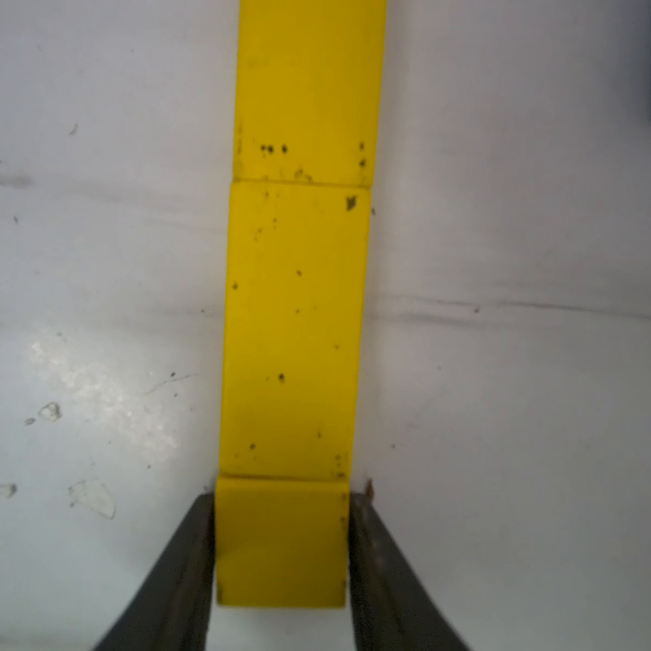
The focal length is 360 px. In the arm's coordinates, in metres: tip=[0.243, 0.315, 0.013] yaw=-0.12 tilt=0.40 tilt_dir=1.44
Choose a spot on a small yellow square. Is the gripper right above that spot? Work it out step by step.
Small yellow square: pixel (280, 546)
Spot straight below the gripper: (281, 520)
Error right in the image ~ 0.000 m
Error up in the image ~ 0.002 m
Image right, in the arm's axes = (cos(yaw), sin(yaw)) = (cos(-0.12), sin(-0.12)) = (0.993, -0.120)
Image up, in the arm's axes = (-sin(yaw), cos(yaw)) = (0.120, 0.993)
Move = error right * image right + error up * image up = 0.000 * (0.993, -0.120) + 0.002 * (0.120, 0.993) = (0.000, 0.002) m
New position = tip + move = (0.243, 0.315) + (0.000, 0.002) = (0.243, 0.317) m
Length of the move = sqrt(0.000**2 + 0.002**2) = 0.002 m
Lined up (within 0.02 m)? 0.002 < 0.02, so yes
